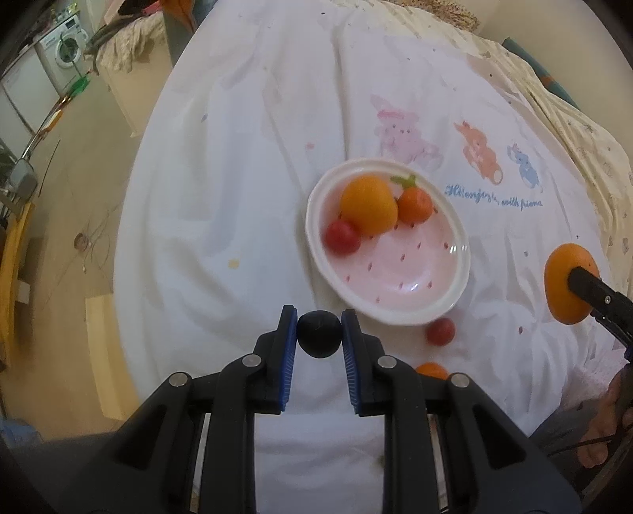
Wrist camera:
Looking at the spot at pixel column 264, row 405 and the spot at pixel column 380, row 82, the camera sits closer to the spot at pixel column 264, row 405.
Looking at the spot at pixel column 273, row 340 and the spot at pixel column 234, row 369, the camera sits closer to the spot at pixel column 234, row 369.
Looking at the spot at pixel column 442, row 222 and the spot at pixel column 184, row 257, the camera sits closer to the spot at pixel column 184, row 257.
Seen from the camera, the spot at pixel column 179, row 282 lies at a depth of 188 millimeters.
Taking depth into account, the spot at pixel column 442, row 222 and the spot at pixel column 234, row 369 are 290 millimeters apart.
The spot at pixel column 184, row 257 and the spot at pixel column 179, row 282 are 22 millimeters apart.
